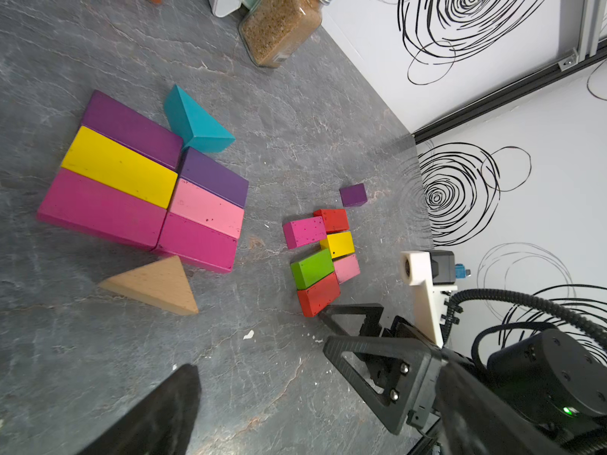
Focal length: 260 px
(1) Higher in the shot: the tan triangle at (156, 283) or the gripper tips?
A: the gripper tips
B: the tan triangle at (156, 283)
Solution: B
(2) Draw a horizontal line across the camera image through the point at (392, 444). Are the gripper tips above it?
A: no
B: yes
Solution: B
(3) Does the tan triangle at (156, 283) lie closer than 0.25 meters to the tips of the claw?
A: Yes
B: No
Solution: A
